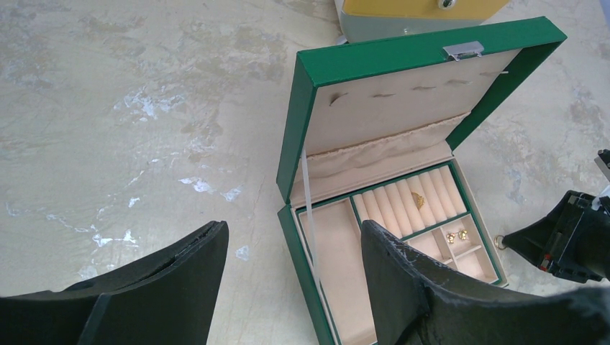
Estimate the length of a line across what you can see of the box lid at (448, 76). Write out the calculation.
Physical span ≈ 23.6 cm
Edges: (285, 130), (565, 38)
Span in pixels = √((565 - 285)² + (130 - 38)²) = 295 px
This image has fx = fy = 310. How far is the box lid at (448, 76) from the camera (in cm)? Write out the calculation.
Distance = focal length · physical span / span in pixels = 310 · 23.6 / 295 = 24.8 cm
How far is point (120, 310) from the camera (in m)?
0.063
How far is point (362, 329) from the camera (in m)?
0.325
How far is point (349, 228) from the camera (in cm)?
34.7
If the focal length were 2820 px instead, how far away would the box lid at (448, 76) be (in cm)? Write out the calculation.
Distance = focal length · physical span / span in pixels = 2820 · 23.6 / 295 = 225.6 cm
